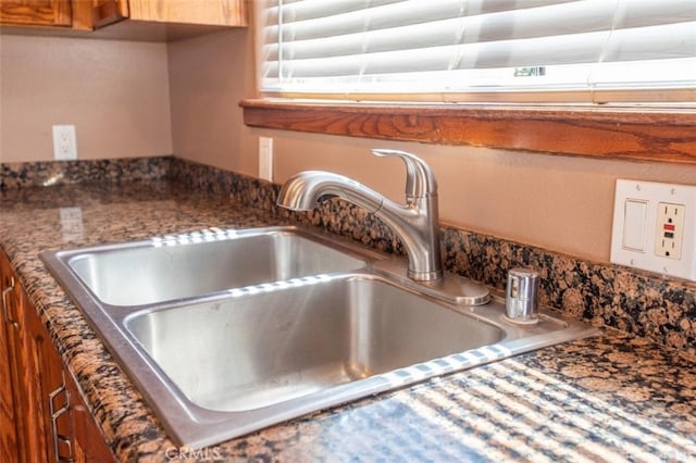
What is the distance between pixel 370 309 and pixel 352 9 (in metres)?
0.64

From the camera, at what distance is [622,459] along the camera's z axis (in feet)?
1.82

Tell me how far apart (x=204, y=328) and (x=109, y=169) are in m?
1.42

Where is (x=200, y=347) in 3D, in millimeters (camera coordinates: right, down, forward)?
(-234, 184, 1019)

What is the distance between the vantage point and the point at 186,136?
2.21 m

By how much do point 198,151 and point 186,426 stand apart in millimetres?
1634

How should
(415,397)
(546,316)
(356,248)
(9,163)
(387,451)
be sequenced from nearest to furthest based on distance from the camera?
(387,451) < (415,397) < (546,316) < (356,248) < (9,163)

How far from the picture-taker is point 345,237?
4.52 ft

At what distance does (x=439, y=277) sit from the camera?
1.05 metres

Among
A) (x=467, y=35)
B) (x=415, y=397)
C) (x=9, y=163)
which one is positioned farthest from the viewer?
(x=9, y=163)

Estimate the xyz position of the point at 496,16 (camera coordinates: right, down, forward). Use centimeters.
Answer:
(23, -34, 102)

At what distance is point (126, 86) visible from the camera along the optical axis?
2232 millimetres

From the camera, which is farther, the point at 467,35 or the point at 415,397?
the point at 467,35

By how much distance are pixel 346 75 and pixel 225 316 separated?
2.05 feet

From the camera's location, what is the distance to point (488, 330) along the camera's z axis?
0.89m

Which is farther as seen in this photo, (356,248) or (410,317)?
(356,248)

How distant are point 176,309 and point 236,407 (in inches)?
8.0

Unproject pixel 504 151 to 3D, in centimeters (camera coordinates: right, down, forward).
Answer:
(24, -12, 99)

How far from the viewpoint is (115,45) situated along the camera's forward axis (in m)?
2.18

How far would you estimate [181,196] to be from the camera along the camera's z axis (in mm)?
1972

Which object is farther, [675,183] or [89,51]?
[89,51]

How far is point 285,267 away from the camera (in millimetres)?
1473

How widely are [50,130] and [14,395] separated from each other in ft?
3.27
